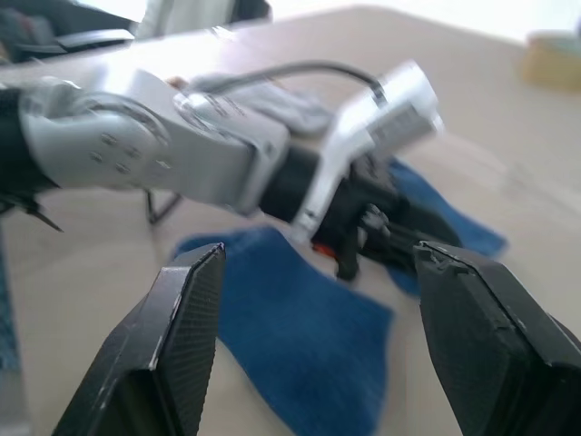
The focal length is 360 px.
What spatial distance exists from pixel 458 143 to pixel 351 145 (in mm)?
235

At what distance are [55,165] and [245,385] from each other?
14.9 centimetres

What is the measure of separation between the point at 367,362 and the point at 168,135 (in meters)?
0.160

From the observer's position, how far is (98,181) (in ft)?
0.618

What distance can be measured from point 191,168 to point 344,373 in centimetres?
13.7

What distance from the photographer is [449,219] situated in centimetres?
28.6

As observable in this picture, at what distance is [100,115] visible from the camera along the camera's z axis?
0.168 m

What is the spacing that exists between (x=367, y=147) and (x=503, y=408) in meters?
0.152

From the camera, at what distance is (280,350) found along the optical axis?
198 millimetres

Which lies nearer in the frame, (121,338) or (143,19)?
(121,338)

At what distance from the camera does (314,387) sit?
185 mm

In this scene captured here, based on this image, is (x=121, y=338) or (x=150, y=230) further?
(x=150, y=230)

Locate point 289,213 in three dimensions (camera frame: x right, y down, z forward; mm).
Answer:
(2, -2, 216)

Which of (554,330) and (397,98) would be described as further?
(397,98)

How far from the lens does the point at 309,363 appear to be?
19.1 centimetres

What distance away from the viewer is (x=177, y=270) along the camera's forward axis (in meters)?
0.077

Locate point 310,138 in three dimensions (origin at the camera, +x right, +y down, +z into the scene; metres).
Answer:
(0.027, -0.086, 0.387)

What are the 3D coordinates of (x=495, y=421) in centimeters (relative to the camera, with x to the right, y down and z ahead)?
(3.7, 3.6, 6.3)

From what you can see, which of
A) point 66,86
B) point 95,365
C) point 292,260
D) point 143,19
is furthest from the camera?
point 143,19

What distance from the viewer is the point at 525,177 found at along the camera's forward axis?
12.98 inches

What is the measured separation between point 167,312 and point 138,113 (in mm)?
134

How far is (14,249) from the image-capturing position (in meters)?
0.264

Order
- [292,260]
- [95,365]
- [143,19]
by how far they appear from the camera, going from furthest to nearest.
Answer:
[143,19] → [292,260] → [95,365]
